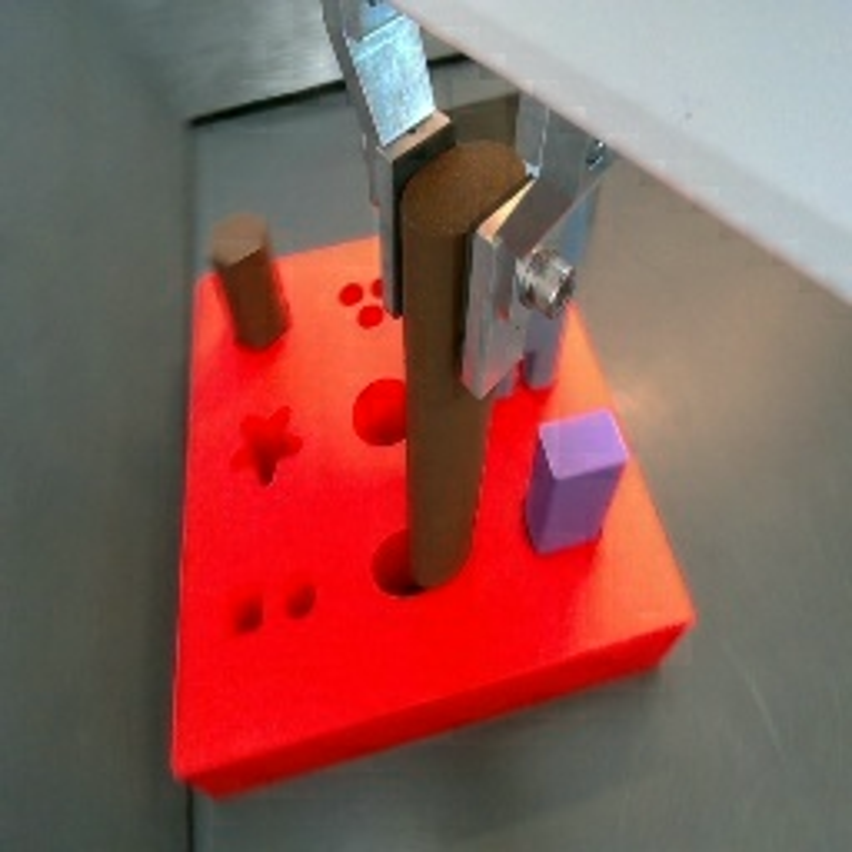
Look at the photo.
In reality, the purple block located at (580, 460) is 1.3 inches wide.
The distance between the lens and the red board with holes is 9.1 inches.
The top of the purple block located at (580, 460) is 3.9 inches above the work surface.
